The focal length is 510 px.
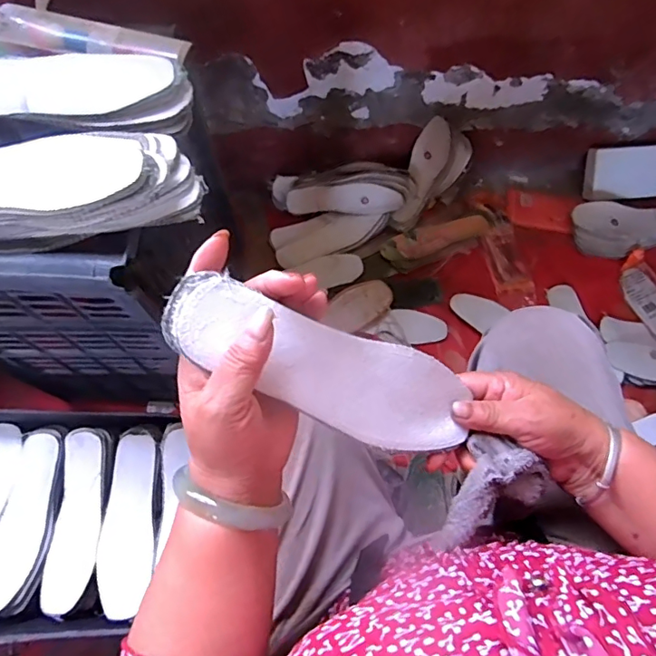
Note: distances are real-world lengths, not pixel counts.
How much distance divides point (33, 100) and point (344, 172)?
572 millimetres

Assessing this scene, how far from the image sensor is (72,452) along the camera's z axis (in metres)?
0.723

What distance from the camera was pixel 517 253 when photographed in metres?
0.989

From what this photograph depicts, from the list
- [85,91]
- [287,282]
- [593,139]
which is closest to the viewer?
[287,282]

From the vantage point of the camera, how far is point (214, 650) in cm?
28.8

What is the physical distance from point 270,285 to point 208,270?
3.7 cm

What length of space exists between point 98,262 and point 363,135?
0.638 metres

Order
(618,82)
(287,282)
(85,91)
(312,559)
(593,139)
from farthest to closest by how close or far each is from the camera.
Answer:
(593,139), (618,82), (85,91), (312,559), (287,282)

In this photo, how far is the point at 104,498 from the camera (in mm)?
693

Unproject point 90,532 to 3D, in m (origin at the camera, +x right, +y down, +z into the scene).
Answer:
(-0.307, 0.265, 0.672)

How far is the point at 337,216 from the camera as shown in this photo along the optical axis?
3.298 ft

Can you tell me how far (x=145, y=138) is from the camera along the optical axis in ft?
1.622

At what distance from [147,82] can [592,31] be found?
0.680 m

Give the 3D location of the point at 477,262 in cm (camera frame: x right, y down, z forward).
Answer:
(29.9, -13.1, 99.4)

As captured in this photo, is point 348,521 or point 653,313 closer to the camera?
point 348,521

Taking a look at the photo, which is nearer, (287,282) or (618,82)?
(287,282)

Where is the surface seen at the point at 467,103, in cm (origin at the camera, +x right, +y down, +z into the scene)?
(25.2, -40.3, 89.7)

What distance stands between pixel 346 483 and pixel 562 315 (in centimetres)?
26.6

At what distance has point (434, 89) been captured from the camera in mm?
862

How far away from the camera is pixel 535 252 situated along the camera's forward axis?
3.233 feet

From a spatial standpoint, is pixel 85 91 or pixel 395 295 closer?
pixel 85 91

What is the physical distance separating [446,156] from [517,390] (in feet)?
2.254

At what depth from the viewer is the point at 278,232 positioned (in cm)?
100.9
